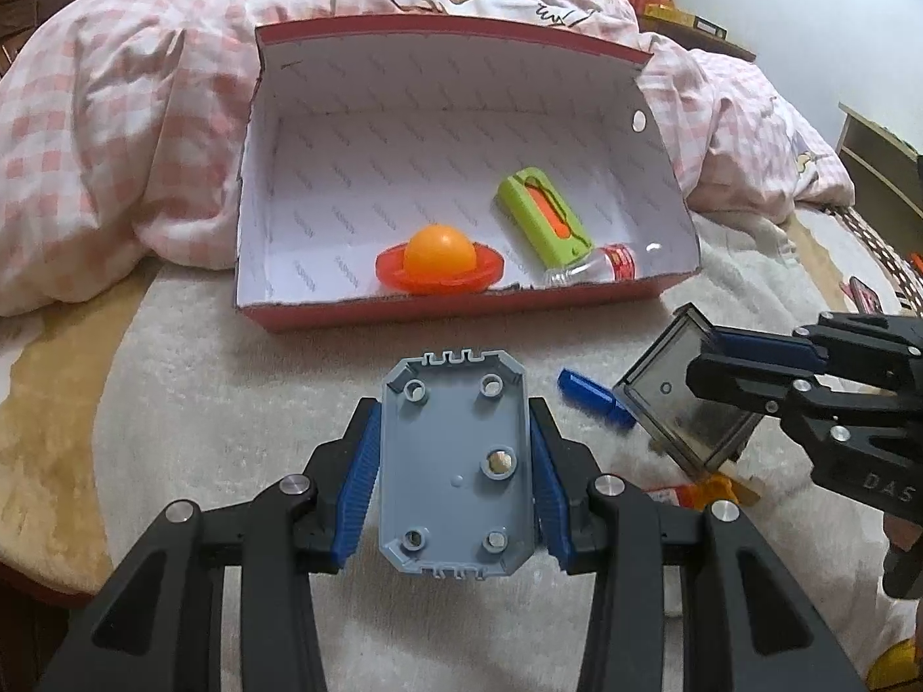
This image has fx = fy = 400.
The distance from the camera to the red disc is 8 inches.
Between the orange ball near (x=439, y=250) and the red disc near (x=392, y=273), the distance is 1 inch.
